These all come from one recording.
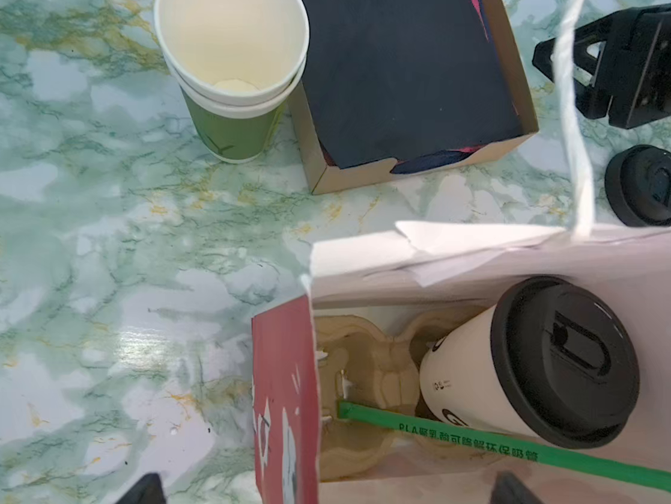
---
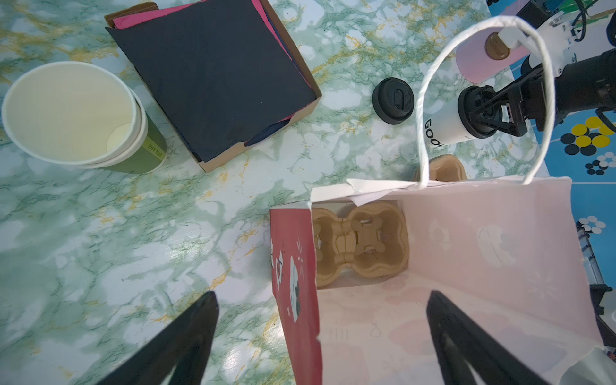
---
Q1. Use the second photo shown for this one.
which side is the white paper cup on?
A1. Left.

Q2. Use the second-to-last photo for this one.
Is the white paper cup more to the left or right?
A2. Left.

